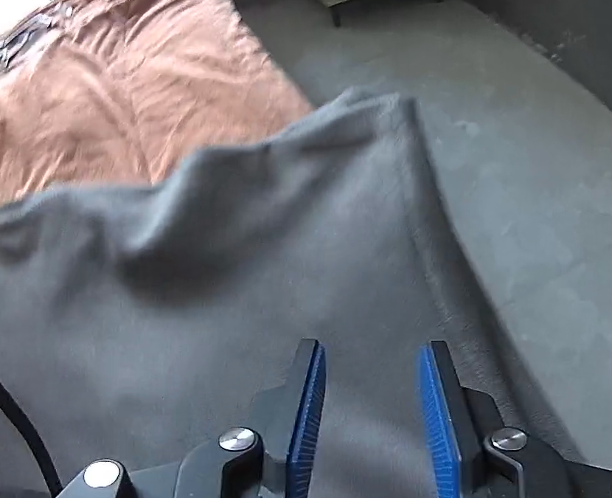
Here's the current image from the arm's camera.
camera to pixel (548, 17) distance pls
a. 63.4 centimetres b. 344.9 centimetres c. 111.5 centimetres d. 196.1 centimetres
c. 111.5 centimetres
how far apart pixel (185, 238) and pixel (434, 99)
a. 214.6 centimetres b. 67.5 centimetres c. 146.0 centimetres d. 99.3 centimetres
d. 99.3 centimetres
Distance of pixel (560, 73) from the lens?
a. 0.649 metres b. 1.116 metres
b. 1.116 metres
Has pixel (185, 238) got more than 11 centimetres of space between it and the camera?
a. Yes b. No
a. Yes
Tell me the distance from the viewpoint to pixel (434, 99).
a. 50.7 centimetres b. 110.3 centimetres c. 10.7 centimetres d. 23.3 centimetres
b. 110.3 centimetres
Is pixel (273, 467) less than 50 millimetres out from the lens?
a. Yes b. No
b. No
